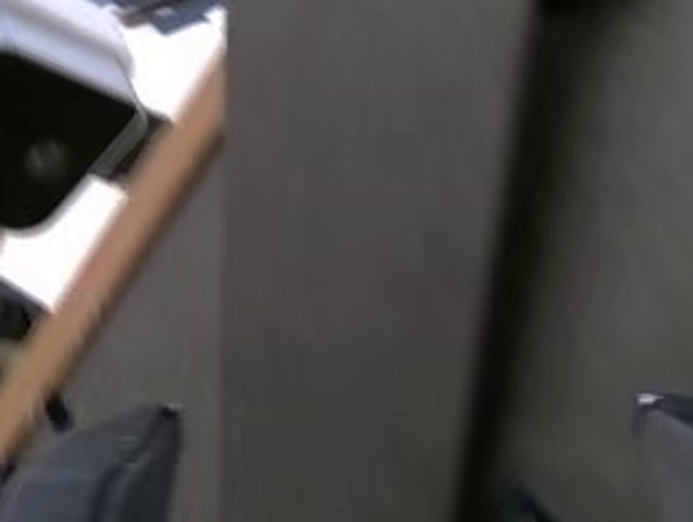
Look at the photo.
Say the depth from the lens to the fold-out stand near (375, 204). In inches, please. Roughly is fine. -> about 5 in
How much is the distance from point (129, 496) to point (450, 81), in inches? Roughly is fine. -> about 3 in
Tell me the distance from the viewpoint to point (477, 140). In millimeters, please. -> about 128 mm
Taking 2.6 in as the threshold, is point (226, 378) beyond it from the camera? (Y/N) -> Y
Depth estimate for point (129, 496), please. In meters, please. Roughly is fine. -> about 0.08 m
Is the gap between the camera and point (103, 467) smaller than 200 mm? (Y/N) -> Y
